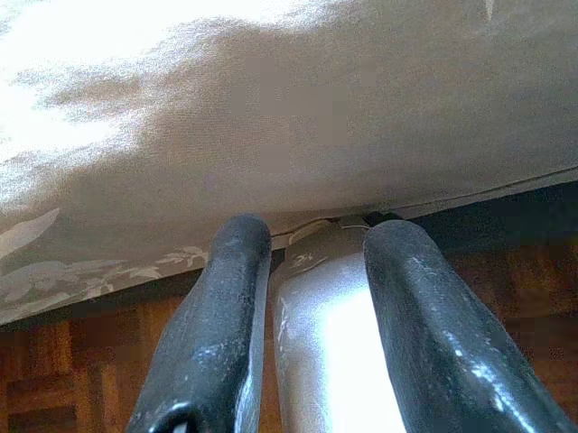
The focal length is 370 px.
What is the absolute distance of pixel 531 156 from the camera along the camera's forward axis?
152mm

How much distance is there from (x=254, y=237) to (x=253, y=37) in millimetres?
54

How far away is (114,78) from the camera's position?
110mm

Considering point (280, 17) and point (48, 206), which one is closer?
point (280, 17)

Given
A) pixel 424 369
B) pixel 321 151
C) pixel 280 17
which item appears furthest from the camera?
pixel 321 151

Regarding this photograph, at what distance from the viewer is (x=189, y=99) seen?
0.112 meters

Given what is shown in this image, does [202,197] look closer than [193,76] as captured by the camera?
No

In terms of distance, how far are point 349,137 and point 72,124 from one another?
9.5cm

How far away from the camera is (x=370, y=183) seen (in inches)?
6.20

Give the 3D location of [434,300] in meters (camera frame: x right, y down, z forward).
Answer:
(0.025, 0.015, 0.063)

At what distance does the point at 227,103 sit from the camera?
114 mm

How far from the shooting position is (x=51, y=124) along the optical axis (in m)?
0.122

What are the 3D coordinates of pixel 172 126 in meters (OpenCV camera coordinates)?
(-0.039, -0.030, 0.120)

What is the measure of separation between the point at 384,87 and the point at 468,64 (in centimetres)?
2.5

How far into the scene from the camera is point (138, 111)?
117 millimetres

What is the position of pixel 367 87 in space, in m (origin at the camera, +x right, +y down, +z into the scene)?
(0.023, -0.039, 0.110)

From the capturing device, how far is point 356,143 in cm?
13.1

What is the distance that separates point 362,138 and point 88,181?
102 millimetres

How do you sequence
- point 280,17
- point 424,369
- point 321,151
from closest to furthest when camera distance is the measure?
point 424,369 < point 280,17 < point 321,151

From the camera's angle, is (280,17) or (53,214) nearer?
(280,17)

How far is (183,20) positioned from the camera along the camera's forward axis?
9.5cm

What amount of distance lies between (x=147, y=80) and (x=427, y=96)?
8.7cm

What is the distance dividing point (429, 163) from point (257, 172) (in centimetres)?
6.9
